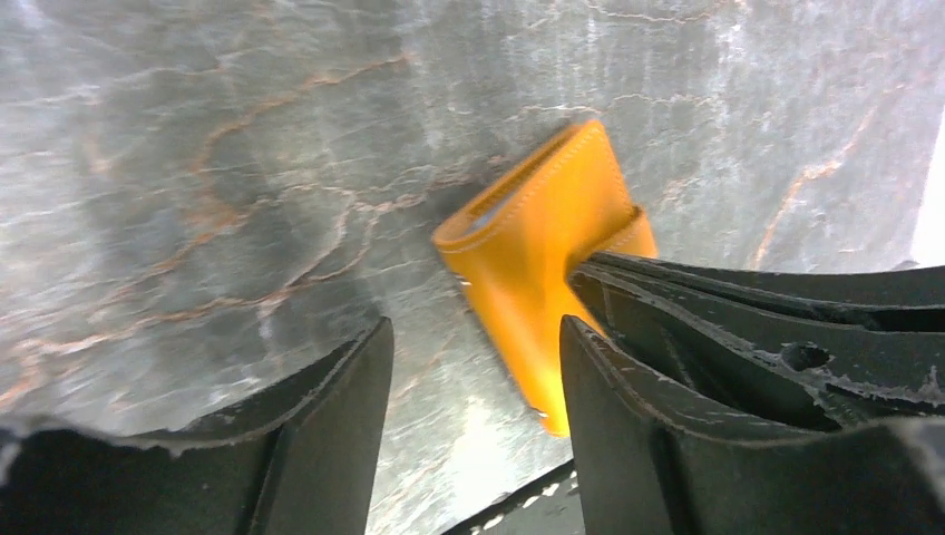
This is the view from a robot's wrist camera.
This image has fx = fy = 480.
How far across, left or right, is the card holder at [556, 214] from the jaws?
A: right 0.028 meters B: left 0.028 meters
A
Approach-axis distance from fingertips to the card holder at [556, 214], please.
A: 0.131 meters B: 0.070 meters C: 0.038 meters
C
